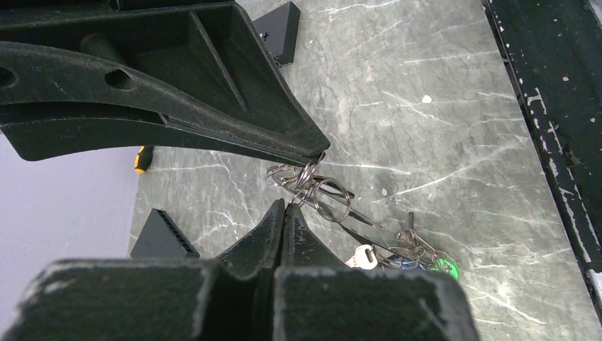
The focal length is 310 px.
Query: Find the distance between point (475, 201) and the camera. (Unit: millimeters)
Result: 267 mm
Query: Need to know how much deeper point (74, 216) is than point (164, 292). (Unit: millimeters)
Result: 556 mm
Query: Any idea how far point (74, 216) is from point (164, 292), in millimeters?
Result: 703 mm
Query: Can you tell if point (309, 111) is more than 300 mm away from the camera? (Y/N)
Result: Y
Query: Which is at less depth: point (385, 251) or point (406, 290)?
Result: point (406, 290)
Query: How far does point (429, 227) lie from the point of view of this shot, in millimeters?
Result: 284 mm
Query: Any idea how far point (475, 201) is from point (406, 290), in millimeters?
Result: 275 mm
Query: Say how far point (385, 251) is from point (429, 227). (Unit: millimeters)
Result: 48 mm
